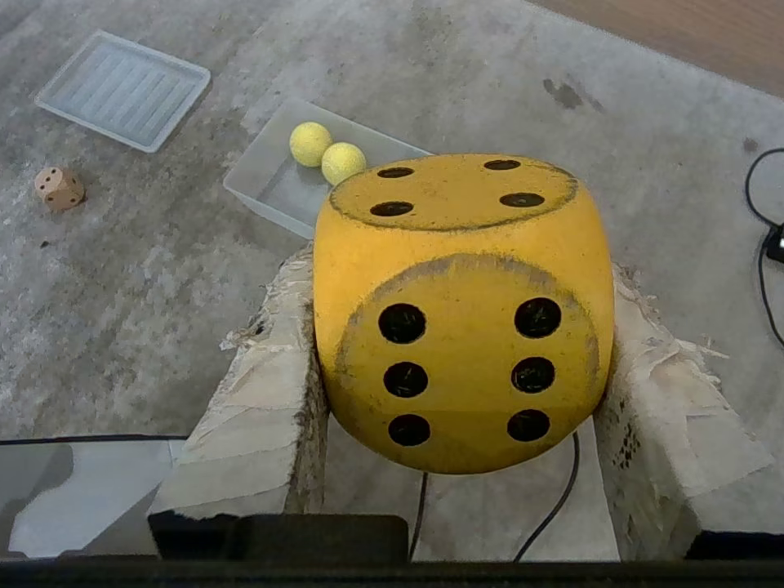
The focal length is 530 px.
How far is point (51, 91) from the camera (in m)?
0.94
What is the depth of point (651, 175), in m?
0.79
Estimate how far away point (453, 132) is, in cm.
84.3
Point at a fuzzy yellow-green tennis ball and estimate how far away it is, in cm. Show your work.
Position in the image: (312, 140)
Endpoints: (298, 161), (319, 124)
Size in the image = √((319 - 298)² + (161 - 124)²) = 43 px
Actual size ≈ 6.5 cm
Distance from the camera = focal length × actual size / size in the image = 530 × 6.5 / 43 = 80.1 cm
